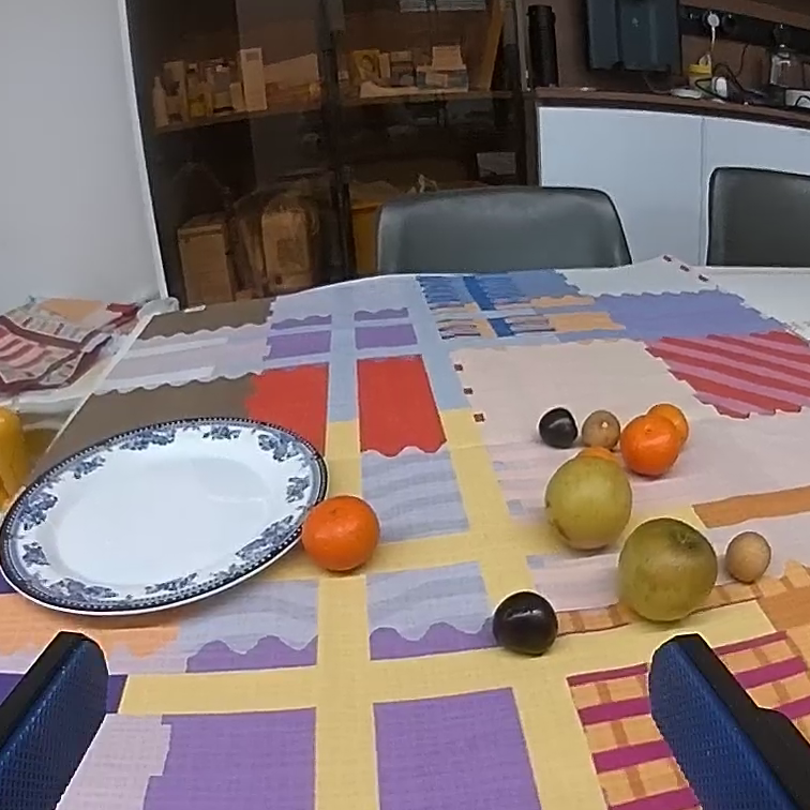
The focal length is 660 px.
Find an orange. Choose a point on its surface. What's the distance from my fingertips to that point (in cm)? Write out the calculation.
Where the fingertips would meet: pixel (377, 624), depth ≈ 13.1 cm
Orange: pixel (341, 534), depth ≈ 33.4 cm
Forward = object depth - fingertip depth = 33.4 - 13.1 = 20.3 cm
Right of the fingertips ≈ -1.9 cm
Down from the fingertips ≈ 0.7 cm
Straight-line distance = sqrt(forward^2 + right^2 + down^2) = sqrt(20.3^2 + (-1.9)^2 + 0.7^2) = 20.4 cm
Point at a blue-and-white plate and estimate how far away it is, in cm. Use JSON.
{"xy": [150, 519], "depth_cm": 40.2}
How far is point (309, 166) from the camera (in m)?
1.367
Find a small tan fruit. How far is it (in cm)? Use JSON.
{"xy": [746, 557], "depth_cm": 29.9}
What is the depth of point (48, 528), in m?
0.390
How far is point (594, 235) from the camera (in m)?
0.869
